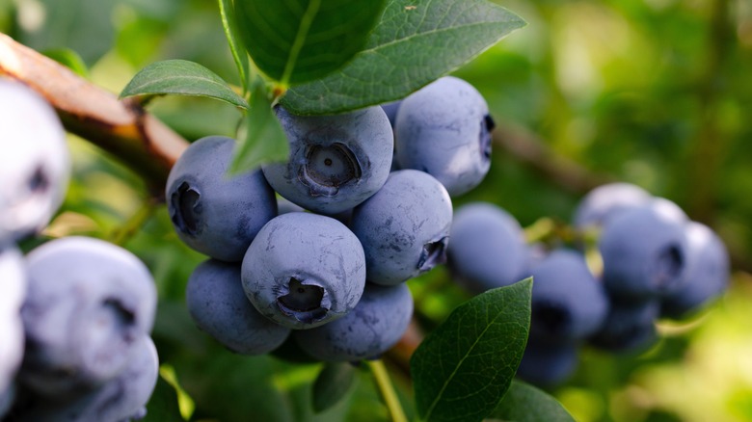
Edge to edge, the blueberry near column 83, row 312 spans 1.8 cm.
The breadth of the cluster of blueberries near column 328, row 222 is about 3.7 cm.
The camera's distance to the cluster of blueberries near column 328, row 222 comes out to 15.3 cm.
